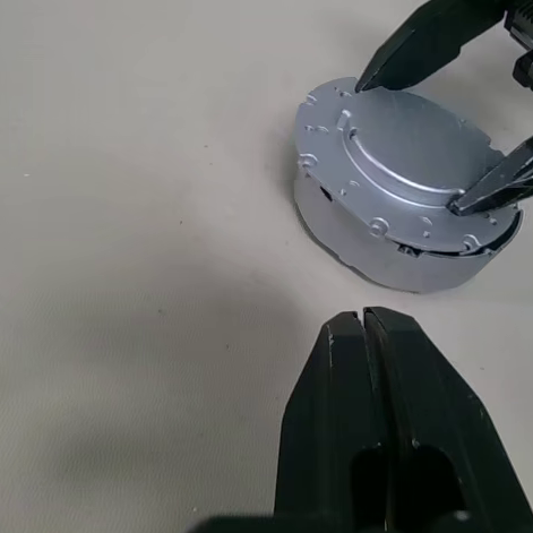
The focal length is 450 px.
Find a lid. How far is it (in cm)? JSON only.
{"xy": [404, 157], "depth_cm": 16.5}
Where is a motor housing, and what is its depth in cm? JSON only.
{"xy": [372, 242], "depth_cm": 15.5}
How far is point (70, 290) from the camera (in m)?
0.142
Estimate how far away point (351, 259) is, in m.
0.167
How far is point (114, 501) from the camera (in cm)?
11.6
